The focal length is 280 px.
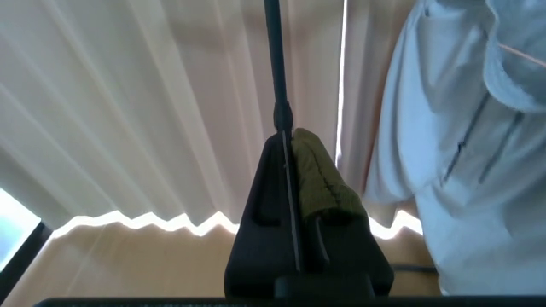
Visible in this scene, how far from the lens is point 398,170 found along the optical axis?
0.730m

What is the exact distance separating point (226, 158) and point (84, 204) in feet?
2.413

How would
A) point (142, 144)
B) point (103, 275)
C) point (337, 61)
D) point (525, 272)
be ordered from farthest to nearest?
point (103, 275) > point (142, 144) > point (337, 61) > point (525, 272)

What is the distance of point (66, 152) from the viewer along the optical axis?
95.2 centimetres

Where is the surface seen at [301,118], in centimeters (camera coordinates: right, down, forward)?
(8.9, -9.8, 79.2)

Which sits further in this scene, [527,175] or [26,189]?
[26,189]

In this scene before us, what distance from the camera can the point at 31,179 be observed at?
1082 millimetres

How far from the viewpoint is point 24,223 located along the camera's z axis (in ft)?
3.959

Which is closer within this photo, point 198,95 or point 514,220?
point 514,220

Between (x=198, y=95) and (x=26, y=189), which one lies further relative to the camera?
(x=26, y=189)

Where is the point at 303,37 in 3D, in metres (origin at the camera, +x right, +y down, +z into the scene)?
(0.072, -0.252, 0.612)

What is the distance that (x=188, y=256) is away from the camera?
115.9 centimetres

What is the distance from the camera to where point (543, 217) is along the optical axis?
38.9 cm

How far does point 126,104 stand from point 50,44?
21.2cm

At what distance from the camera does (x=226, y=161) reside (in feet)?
3.128

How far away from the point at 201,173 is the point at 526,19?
905mm

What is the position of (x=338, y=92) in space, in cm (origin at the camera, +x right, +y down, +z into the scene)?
(17.5, -15.5, 71.8)

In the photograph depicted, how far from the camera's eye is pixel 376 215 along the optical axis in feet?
3.622

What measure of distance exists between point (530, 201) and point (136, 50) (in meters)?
0.816

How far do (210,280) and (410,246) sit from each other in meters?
0.799

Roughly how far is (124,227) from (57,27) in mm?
928

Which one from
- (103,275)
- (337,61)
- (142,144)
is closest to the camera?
(337,61)

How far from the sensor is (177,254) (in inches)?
46.07
